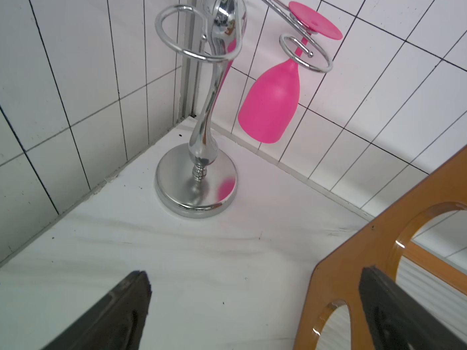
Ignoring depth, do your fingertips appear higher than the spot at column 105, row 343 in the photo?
Yes.

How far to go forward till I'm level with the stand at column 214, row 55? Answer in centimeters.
It's 21.5 centimeters.

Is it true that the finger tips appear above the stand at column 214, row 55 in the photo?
No.

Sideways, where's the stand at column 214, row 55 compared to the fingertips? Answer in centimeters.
Roughly 3.6 centimeters left.

